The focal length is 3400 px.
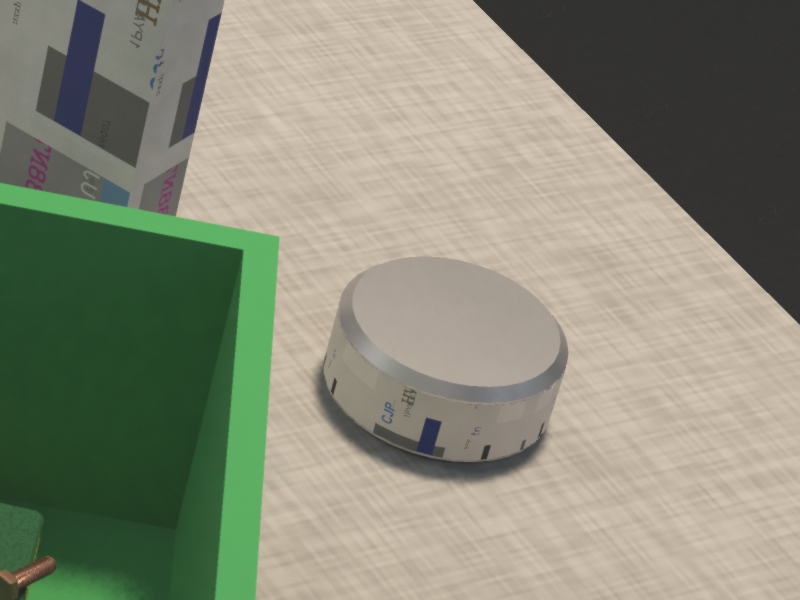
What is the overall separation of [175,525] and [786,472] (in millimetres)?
245

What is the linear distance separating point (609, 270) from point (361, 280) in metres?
0.14

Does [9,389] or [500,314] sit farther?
[500,314]

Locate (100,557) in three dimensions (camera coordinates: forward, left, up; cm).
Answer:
(112.2, 9.9, -8.5)

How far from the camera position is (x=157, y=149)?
3.961 ft

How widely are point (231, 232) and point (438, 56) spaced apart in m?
0.37

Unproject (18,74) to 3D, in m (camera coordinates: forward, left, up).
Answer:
(1.213, 0.136, 0.080)

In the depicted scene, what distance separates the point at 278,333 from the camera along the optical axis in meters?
1.25

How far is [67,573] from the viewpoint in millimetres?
1112

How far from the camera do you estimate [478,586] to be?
1159 millimetres

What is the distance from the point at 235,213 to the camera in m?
1.31

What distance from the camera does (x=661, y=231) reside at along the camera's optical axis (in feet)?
4.48

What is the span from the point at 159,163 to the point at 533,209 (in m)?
0.20

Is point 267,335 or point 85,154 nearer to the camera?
point 267,335

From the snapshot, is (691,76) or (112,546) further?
(691,76)

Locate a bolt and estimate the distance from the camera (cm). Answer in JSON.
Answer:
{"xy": [24, 577], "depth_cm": 104.2}

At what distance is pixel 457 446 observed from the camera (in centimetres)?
120.2

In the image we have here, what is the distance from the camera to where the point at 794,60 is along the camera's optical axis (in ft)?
9.79
